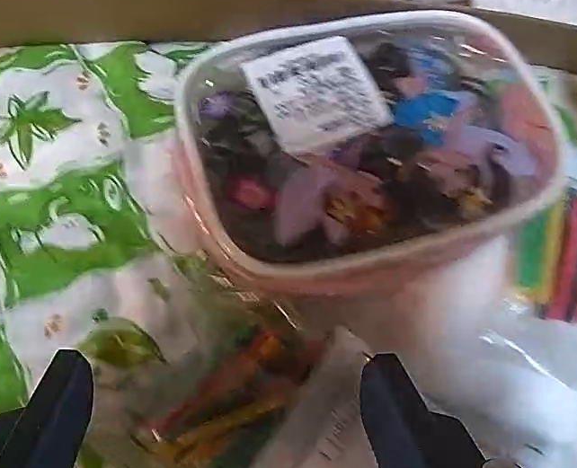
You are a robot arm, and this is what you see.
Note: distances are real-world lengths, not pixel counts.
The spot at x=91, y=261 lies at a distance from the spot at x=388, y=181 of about 3.0 inches.
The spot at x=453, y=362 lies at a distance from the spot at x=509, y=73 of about 3.1 inches.
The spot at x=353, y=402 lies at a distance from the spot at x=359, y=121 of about 2.7 inches.
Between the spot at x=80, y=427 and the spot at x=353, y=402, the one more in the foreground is the spot at x=80, y=427.
